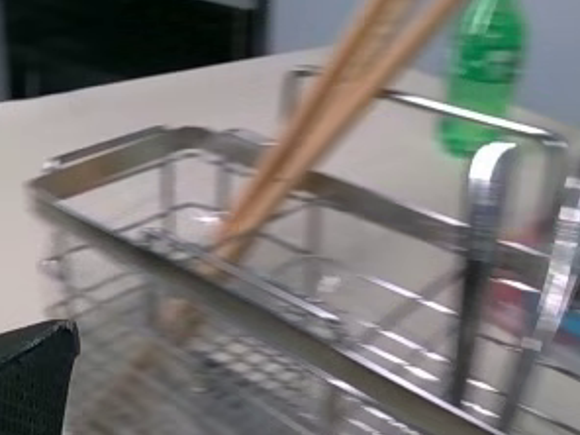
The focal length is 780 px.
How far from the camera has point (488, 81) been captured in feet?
2.188

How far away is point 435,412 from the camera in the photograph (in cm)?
17.4

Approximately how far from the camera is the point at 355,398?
0.192m

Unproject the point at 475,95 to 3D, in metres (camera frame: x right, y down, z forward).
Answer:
(0.154, -0.100, 0.675)

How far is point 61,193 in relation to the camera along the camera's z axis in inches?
11.24

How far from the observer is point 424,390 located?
17.7 cm

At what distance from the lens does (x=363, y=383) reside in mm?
186

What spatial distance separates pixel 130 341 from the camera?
0.256m

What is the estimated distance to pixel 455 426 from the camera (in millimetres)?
173

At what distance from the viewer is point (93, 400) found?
28.3cm
